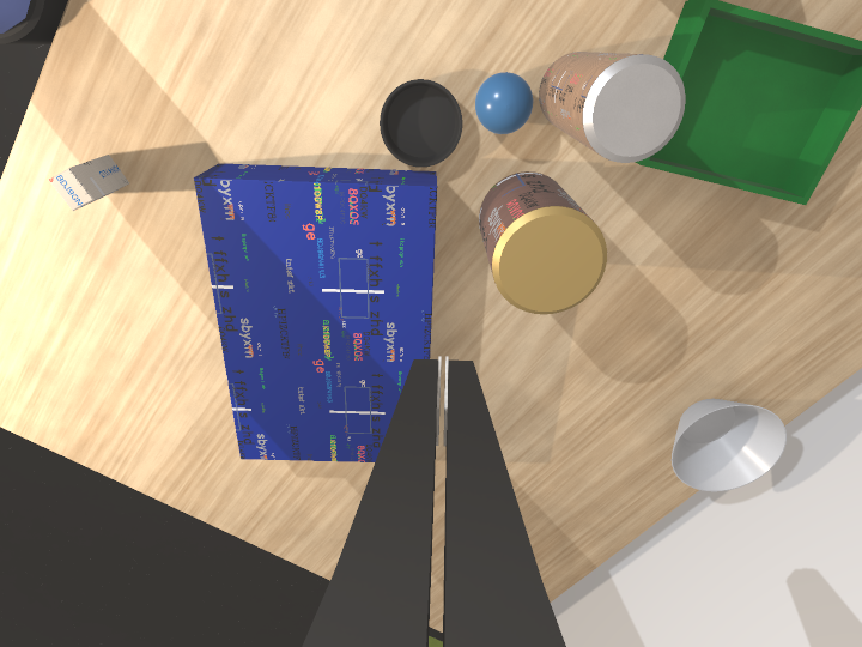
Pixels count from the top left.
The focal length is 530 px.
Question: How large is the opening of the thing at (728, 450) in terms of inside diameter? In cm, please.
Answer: 10.2

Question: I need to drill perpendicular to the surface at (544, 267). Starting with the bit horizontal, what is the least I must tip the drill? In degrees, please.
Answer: 90

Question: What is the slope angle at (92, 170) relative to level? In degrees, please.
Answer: 90

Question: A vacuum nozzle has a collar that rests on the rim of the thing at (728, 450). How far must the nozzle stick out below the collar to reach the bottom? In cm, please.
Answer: 4.2

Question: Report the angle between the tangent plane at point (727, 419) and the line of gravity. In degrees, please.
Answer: 89

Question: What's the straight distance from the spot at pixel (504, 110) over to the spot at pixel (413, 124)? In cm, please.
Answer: 7.4

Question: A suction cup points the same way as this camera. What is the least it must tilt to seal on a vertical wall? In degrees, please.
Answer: 62

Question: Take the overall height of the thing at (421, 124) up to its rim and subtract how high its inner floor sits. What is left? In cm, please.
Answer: 1.3

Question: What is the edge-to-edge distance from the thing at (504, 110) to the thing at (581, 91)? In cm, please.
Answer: 0.7

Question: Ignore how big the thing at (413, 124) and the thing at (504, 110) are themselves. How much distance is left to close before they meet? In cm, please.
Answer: 1.0

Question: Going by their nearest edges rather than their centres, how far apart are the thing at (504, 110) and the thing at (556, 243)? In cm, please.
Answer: 3.4

